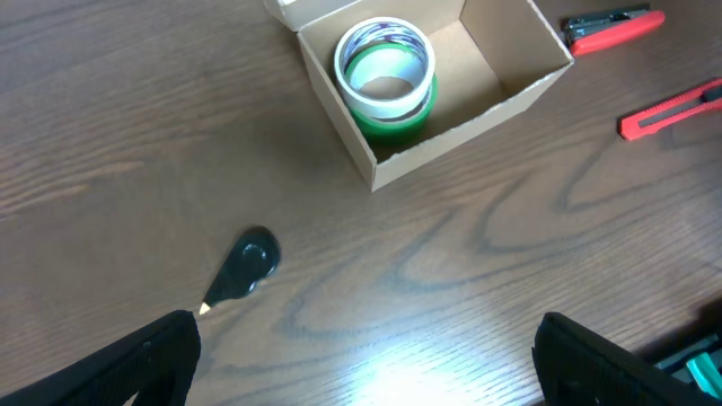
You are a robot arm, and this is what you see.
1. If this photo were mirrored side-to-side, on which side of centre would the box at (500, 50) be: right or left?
left
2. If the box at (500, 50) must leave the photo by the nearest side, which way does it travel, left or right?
right
